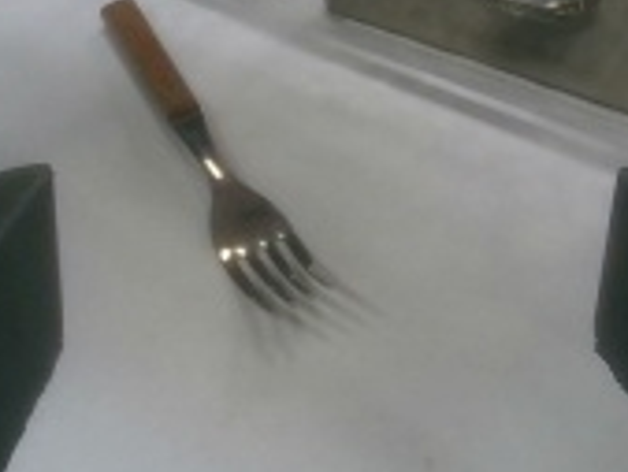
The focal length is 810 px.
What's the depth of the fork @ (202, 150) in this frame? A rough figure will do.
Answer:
28 centimetres, roughly.
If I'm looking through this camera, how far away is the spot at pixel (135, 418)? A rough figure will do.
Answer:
That's 22 centimetres.
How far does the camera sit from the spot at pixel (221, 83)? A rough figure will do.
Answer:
Depth: 31 centimetres.
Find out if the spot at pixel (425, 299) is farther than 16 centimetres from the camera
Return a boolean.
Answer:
True
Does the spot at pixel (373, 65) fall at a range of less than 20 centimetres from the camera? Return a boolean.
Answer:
False
